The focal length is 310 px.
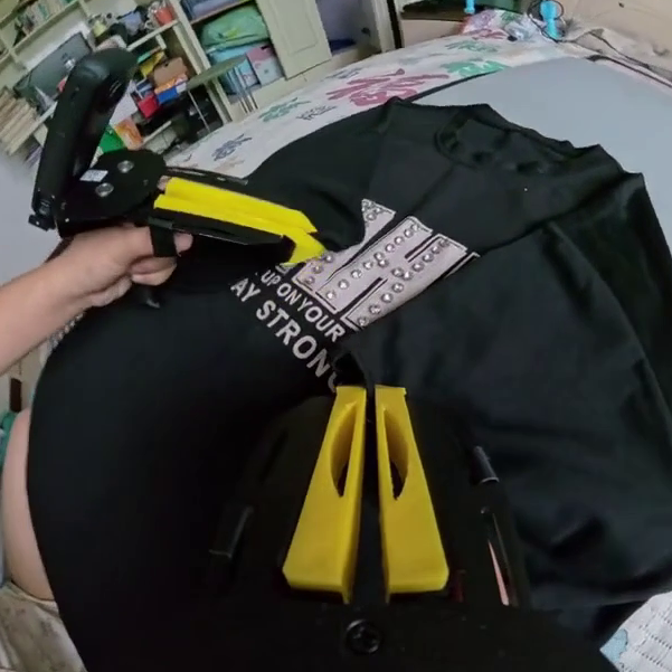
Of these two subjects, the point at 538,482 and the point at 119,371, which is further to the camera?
the point at 119,371

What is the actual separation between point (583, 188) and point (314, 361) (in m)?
0.35

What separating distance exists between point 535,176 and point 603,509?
1.141 ft

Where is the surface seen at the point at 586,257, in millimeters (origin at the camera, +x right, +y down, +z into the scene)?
(218, -81, 223)

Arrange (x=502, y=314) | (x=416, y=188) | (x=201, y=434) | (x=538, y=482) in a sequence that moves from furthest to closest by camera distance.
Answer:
(x=416, y=188), (x=201, y=434), (x=502, y=314), (x=538, y=482)

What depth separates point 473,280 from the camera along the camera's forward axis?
0.777 feet

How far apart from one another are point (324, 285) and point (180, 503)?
237mm

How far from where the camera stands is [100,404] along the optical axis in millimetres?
333

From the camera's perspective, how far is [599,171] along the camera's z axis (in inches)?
10.93

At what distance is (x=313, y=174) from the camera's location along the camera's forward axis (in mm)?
406

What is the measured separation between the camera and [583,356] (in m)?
0.18

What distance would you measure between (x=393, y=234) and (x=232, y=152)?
47.3 cm

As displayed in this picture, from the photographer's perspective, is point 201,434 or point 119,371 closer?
point 201,434

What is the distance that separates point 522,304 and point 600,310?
0.223 ft

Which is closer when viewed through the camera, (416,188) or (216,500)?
(216,500)

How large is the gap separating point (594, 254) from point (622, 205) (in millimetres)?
111

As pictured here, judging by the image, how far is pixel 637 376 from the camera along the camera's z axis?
6.41 inches

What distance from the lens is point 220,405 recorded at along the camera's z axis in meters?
0.27

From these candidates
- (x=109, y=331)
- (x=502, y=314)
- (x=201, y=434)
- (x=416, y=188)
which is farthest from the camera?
(x=109, y=331)

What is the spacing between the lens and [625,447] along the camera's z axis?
145 mm

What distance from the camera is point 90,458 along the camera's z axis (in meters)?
0.30

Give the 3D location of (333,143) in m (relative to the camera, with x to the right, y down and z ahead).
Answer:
(-0.010, -0.298, 0.448)

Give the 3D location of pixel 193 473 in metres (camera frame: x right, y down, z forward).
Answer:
(-0.127, 0.114, 0.242)
